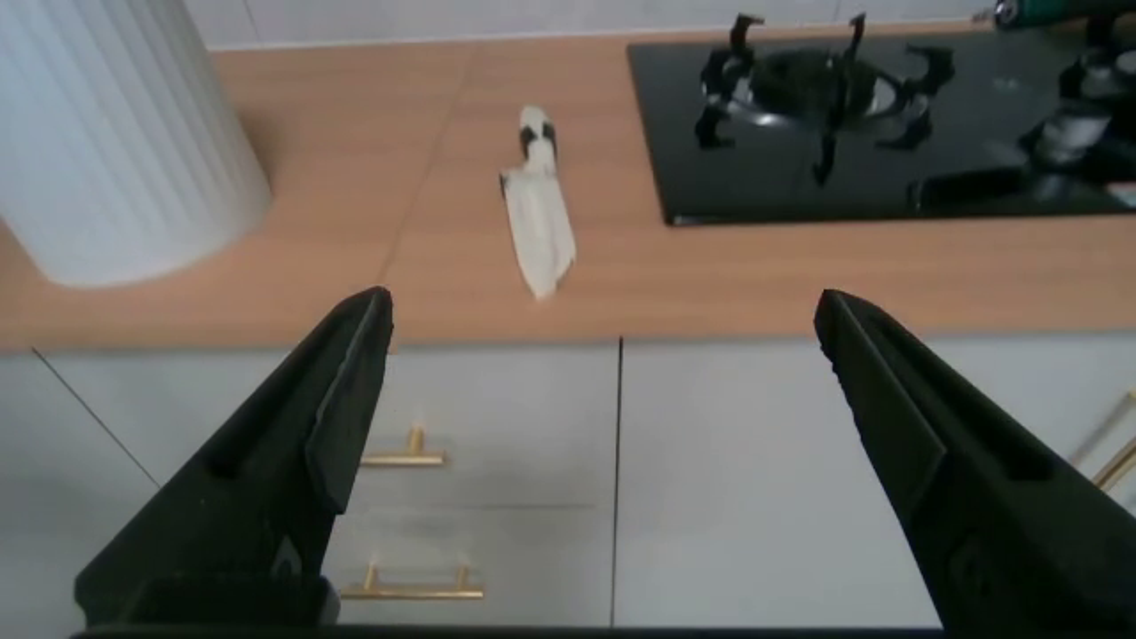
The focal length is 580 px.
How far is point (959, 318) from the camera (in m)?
0.335
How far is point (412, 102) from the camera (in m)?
0.603
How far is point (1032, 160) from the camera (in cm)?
45.0
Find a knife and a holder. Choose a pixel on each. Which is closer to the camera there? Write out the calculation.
Knife: at (535, 201), depth ≈ 41.1 cm
Holder: at (116, 144), depth ≈ 33.6 cm
Comparison: 33.6 < 41.1
Closer: holder
